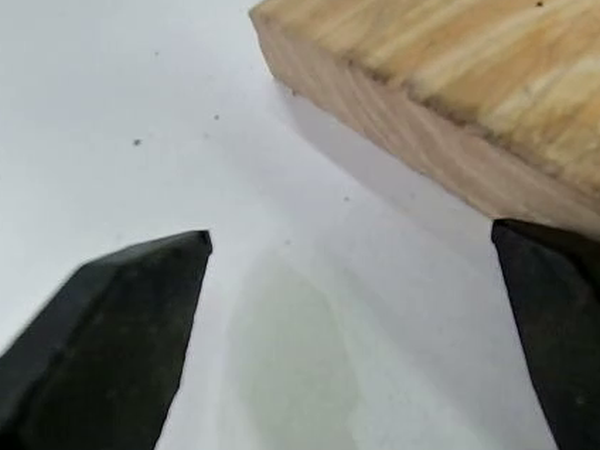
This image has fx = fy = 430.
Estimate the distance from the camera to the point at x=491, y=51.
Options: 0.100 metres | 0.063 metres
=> 0.100 metres
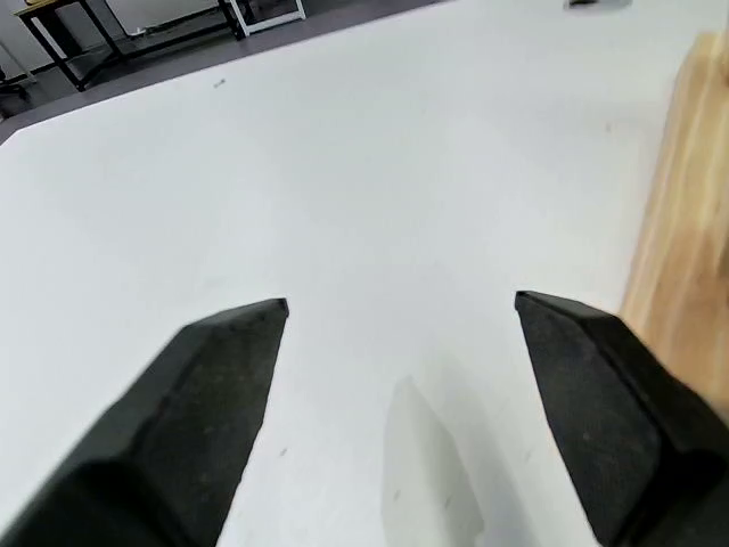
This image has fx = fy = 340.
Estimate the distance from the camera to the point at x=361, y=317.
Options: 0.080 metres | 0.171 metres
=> 0.171 metres
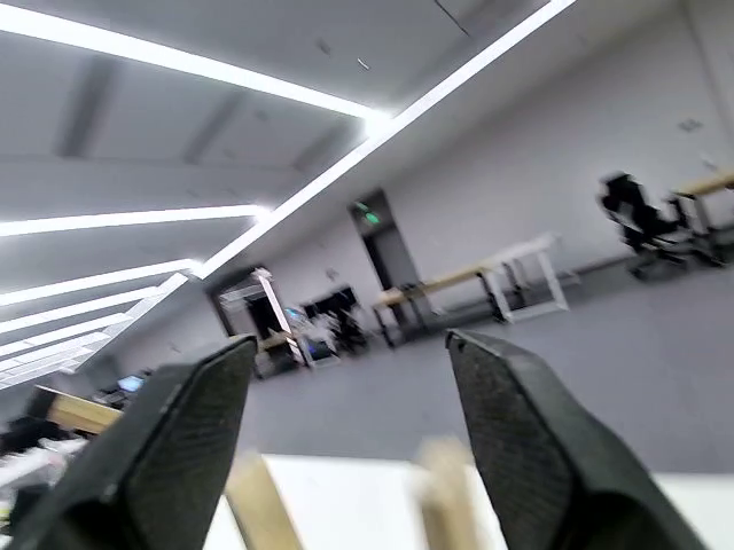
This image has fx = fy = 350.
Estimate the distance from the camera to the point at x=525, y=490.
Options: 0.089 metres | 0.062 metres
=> 0.062 metres
